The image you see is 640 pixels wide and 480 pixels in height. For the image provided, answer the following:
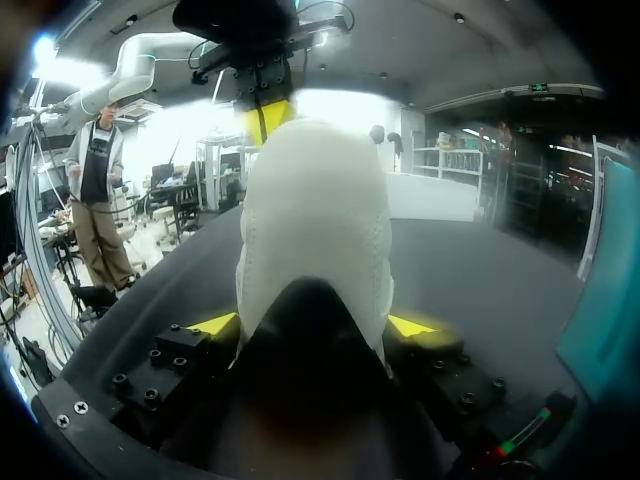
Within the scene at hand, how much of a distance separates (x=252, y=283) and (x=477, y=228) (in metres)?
0.53

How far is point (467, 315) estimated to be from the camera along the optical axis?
0.14 metres

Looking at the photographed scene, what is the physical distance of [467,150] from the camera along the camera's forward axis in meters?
2.61

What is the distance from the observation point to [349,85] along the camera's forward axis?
3.79 m

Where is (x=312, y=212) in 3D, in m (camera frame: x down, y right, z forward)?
(-0.010, 0.000, 0.071)

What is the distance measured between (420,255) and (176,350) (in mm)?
277

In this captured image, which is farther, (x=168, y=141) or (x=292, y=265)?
(x=168, y=141)

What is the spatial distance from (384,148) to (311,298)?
5230mm

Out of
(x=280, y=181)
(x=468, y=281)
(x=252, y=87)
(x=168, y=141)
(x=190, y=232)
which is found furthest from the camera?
(x=168, y=141)

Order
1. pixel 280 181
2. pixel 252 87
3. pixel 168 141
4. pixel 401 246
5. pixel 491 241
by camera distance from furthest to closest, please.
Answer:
pixel 168 141
pixel 491 241
pixel 401 246
pixel 252 87
pixel 280 181

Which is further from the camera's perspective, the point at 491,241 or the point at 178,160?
the point at 178,160

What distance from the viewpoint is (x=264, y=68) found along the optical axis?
0.386 feet

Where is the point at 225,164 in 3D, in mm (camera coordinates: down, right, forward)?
(-1495, -1684, 3610)

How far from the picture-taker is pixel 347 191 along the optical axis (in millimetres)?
70

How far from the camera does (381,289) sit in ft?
0.26

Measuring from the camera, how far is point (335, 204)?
71 mm

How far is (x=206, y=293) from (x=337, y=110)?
4983mm

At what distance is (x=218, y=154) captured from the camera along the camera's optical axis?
1.91 m

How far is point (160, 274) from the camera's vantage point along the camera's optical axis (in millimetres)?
197

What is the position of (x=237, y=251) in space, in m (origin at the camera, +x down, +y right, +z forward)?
(0.012, -0.100, 0.265)

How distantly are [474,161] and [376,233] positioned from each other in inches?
150.27

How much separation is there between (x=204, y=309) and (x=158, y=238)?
124.70 inches

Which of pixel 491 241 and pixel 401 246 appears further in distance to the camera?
pixel 491 241
